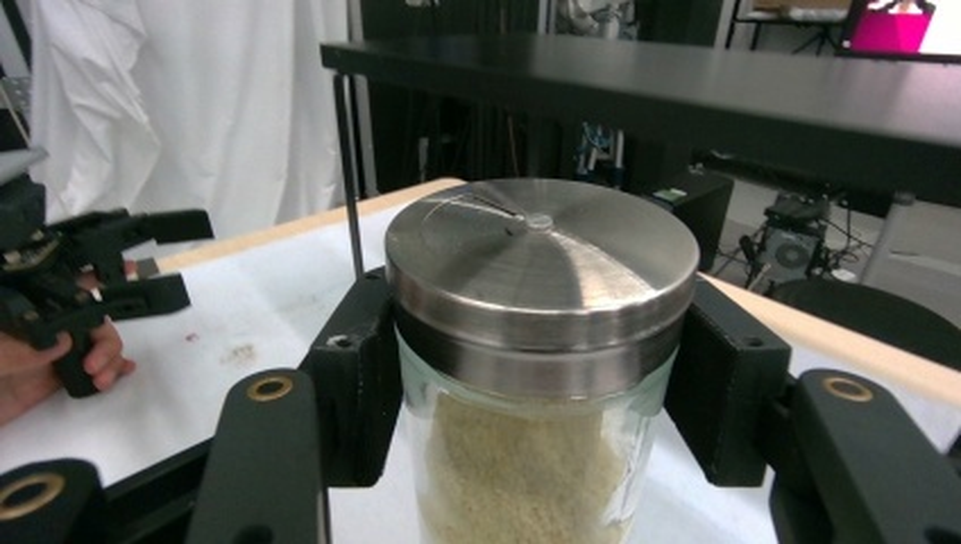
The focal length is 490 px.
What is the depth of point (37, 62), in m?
1.229
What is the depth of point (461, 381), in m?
0.071
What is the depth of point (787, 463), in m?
0.066
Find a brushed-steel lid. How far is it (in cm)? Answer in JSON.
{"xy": [542, 266], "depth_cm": 7.2}
